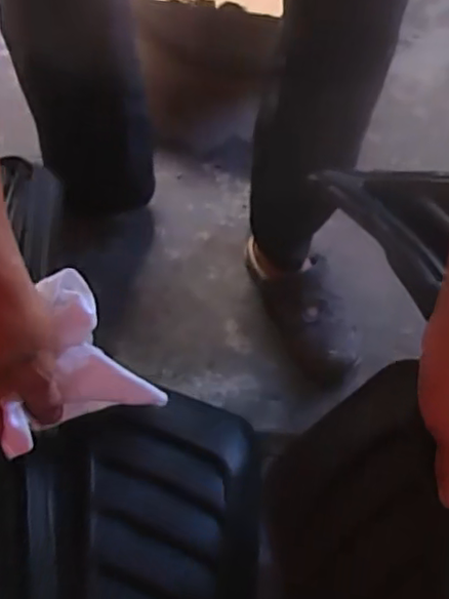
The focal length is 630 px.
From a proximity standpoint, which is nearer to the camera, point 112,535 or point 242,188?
point 112,535

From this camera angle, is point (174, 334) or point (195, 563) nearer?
point (195, 563)

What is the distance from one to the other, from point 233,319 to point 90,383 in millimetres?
522

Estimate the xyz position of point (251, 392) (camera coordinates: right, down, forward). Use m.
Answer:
(0.041, 0.139, 0.939)

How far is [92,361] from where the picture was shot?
49.0 centimetres

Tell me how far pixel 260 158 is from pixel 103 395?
1.310ft

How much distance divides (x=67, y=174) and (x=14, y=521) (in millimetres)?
457

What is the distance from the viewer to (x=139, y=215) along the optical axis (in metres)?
1.059

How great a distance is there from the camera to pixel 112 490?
0.512 m

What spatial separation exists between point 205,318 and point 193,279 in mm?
72

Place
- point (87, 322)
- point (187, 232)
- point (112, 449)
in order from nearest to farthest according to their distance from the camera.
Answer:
point (87, 322) < point (112, 449) < point (187, 232)

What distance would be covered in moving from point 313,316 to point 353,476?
0.498 m

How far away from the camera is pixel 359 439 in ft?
1.454

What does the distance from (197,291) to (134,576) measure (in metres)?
0.594

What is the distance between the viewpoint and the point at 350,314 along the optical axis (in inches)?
37.43

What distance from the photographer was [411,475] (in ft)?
1.327

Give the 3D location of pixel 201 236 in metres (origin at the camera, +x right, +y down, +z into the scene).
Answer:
(-0.037, -0.102, 1.061)

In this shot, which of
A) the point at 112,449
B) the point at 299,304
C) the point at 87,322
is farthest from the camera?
the point at 299,304

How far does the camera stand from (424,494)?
0.397 metres

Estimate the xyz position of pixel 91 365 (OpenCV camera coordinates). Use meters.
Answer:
(-0.101, 0.051, 0.490)

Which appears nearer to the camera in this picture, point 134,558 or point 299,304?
point 134,558

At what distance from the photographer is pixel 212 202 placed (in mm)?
1078

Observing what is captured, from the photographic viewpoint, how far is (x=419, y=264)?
517 millimetres
